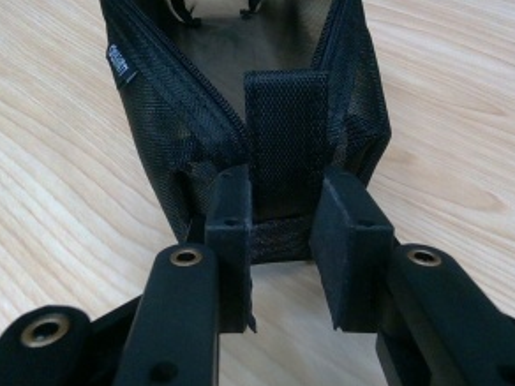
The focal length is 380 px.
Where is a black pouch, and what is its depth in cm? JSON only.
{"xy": [283, 99], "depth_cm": 8.3}
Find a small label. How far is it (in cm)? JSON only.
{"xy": [124, 71], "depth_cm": 10.0}
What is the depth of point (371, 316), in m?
0.079
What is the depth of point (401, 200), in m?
0.170
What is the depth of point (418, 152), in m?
0.188
